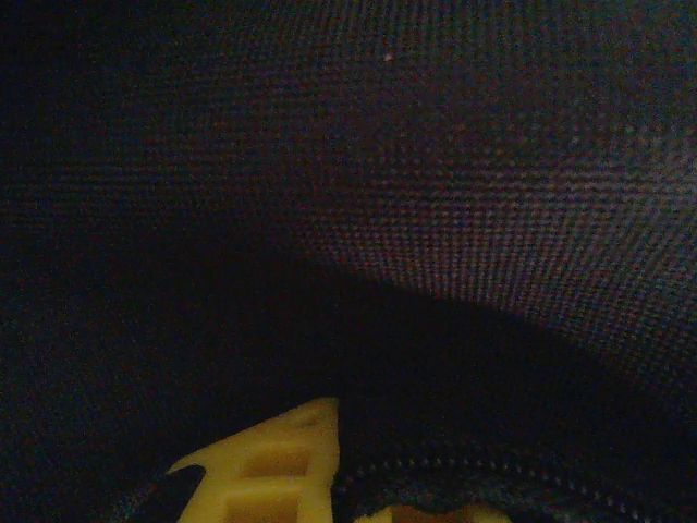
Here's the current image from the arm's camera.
What is the depth value of point (353,354)?
[A] 24 millimeters [B] 86 millimeters [C] 46 millimeters

B

So how far away from us is point (656,269) in this picture?
[A] 139 millimeters [B] 66 millimeters

B

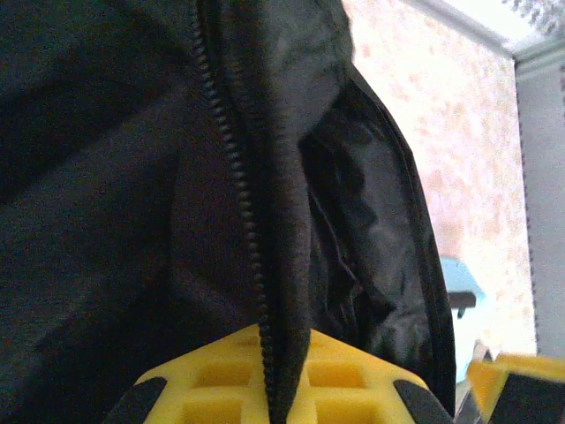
What is the depth value of point (375,88)?
[A] 600 millimeters [B] 384 millimeters

B

So how far away from us is point (471,123) in this picture?
[A] 493 millimeters [B] 998 millimeters

A

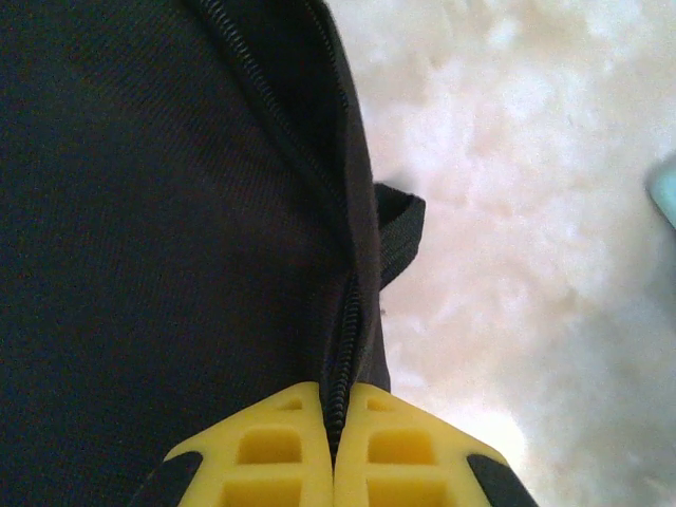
What is the depth value of point (448,306)?
[A] 135 millimeters [B] 195 millimeters

B

So how far away from us is point (293,277) in this picture?
[A] 183 millimeters [B] 367 millimeters

A

